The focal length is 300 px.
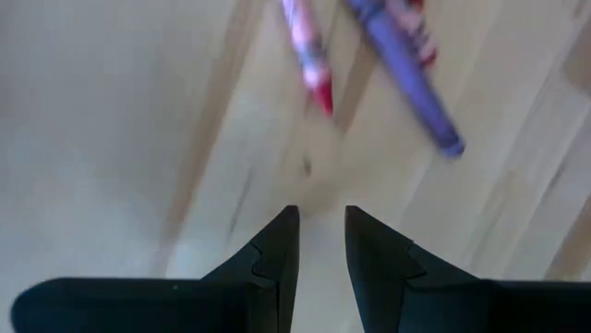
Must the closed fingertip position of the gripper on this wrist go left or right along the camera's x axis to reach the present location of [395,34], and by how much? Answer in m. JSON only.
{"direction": "right", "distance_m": 0.023}

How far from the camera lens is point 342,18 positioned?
98mm

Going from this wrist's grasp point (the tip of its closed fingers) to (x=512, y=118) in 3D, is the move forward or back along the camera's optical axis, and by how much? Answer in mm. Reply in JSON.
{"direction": "forward", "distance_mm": 31}

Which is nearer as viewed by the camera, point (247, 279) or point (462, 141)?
point (247, 279)

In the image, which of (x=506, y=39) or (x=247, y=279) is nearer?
(x=247, y=279)

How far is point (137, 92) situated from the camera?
83 millimetres

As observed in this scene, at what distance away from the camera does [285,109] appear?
0.100m

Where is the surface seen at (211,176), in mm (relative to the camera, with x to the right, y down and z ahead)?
(-28, 2, 97)

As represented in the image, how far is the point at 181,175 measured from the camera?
0.307 feet

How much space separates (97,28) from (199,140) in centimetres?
3.8

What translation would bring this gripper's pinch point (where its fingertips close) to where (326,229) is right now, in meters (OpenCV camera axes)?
(0.001, 0.005, 0.010)

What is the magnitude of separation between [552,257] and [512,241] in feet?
0.161

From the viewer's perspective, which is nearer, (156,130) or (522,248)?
(156,130)

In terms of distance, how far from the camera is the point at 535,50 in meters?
0.134

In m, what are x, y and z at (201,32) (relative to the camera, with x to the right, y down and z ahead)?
(-0.027, -0.039, 0.085)

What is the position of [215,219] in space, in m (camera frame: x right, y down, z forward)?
(-0.028, 0.017, 0.102)

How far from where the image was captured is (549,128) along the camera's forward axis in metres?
0.153

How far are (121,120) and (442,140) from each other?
0.116m

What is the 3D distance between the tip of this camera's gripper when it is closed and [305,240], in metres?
0.014

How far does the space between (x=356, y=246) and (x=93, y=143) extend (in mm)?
79

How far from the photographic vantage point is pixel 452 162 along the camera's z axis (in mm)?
134

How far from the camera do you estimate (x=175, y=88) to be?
8.6 cm

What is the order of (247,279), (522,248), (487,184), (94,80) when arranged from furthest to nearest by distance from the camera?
(522,248), (487,184), (94,80), (247,279)

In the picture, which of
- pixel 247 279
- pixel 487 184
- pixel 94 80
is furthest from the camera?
pixel 487 184

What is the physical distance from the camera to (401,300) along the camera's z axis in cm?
6.0

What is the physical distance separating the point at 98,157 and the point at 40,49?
1.15 inches

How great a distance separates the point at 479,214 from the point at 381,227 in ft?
0.317
